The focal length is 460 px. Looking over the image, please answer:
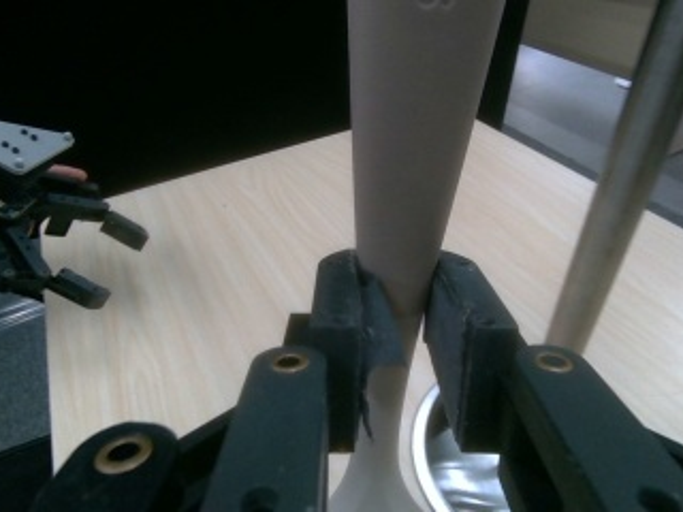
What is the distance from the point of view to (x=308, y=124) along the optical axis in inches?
33.87

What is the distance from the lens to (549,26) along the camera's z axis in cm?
168.4

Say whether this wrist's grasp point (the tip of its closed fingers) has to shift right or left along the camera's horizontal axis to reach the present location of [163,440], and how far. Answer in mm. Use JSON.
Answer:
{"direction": "left", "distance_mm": 34}

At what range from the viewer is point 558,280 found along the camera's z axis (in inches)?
16.72

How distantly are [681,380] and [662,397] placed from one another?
2.6 centimetres

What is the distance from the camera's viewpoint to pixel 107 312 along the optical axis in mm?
419

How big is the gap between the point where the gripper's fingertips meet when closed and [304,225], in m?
0.391

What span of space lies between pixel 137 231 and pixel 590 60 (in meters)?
1.741

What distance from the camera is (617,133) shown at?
0.158m

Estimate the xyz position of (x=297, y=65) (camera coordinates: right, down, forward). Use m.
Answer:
(-0.075, -0.330, 0.800)

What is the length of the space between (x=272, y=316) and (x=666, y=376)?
1.033 ft

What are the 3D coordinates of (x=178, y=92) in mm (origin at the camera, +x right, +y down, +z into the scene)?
(-258, -259, 735)

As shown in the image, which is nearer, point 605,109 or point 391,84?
point 391,84

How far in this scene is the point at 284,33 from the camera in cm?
76.4

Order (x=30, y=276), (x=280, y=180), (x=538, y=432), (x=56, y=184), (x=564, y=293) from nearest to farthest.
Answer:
(x=538, y=432), (x=564, y=293), (x=30, y=276), (x=56, y=184), (x=280, y=180)

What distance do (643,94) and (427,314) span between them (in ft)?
0.352

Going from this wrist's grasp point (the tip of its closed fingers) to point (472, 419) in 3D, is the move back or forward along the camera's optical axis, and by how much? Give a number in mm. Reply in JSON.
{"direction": "back", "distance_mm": 34}

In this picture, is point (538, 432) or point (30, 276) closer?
point (538, 432)

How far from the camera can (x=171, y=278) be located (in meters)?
0.449

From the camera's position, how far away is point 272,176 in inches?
22.80

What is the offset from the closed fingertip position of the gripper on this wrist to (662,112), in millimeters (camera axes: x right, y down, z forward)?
(91, -54, 32)

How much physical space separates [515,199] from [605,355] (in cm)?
21.6

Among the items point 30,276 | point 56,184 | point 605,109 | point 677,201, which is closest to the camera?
point 30,276

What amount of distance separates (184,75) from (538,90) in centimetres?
207.0

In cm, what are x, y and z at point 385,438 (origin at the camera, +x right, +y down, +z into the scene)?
(1.0, 4.1, 10.3)

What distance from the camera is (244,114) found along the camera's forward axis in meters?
0.801

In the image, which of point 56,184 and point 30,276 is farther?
point 56,184
